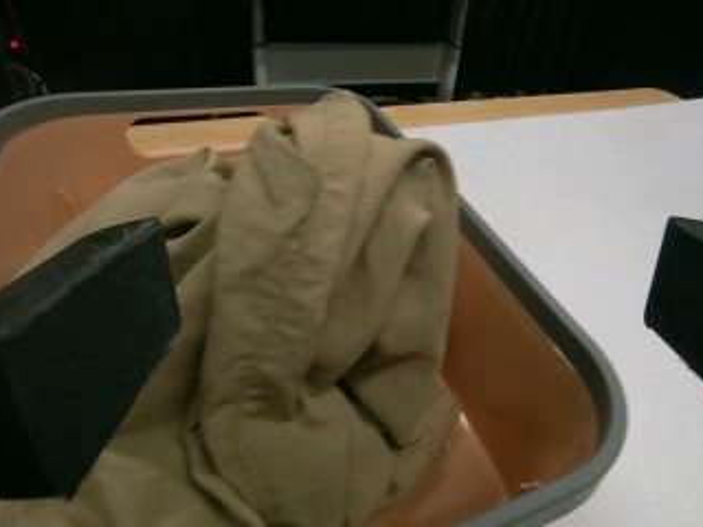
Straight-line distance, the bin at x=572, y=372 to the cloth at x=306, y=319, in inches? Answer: around 3.7 inches
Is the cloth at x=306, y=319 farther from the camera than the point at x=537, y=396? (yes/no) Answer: no
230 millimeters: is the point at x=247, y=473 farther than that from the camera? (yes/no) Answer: no
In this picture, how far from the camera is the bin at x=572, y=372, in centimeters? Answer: around 15.2 centimeters
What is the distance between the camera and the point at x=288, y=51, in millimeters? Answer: around 1552 millimeters
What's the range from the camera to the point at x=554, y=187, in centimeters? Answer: around 40.6 centimeters
